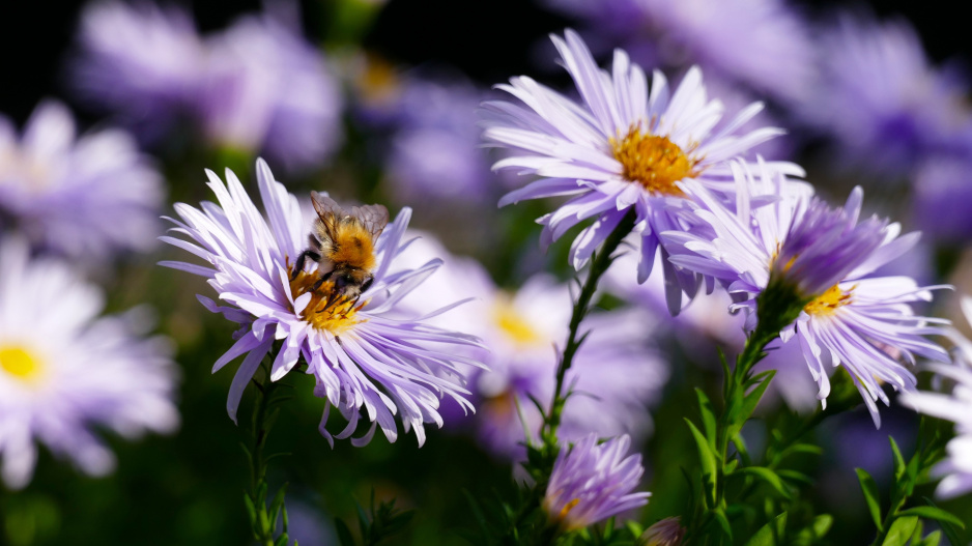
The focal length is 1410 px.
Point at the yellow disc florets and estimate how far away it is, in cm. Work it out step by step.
Position in the image: (653, 161)
Edge pixels: (610, 140), (690, 177)
Size in pixels = √((690 - 610)² + (177 - 140)²) = 88 px
Actual size ≈ 1.2 cm
Depth = focal length · actual size / size in pixels = 1410 · 1.2 / 88 = 19.2 cm
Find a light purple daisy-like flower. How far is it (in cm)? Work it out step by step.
Position in the image: (315, 324)
Edge pixels: (178, 203), (470, 408)
Size in pixels = √((470 - 178)² + (408 - 203)²) = 357 px
Actual size ≈ 4.3 cm
Depth = focal length · actual size / size in pixels = 1410 · 4.3 / 357 = 17.0 cm
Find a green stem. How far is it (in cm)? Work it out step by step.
Position in the image: (576, 319)
Edge pixels: (543, 441), (632, 209)
Size in pixels = √((632 - 543)² + (441 - 209)²) = 248 px
Actual size ≈ 3.1 cm
Depth = focal length · actual size / size in pixels = 1410 · 3.1 / 248 = 17.6 cm
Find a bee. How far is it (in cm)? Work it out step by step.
Position in the image: (343, 247)
Edge pixels: (329, 306), (352, 206)
Size in pixels = √((352 - 329)² + (306 - 206)²) = 103 px
Actual size ≈ 1.4 cm
Depth = focal length · actual size / size in pixels = 1410 · 1.4 / 103 = 19.2 cm
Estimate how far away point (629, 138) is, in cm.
19.1
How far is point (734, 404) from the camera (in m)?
0.16
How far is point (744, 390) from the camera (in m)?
0.16
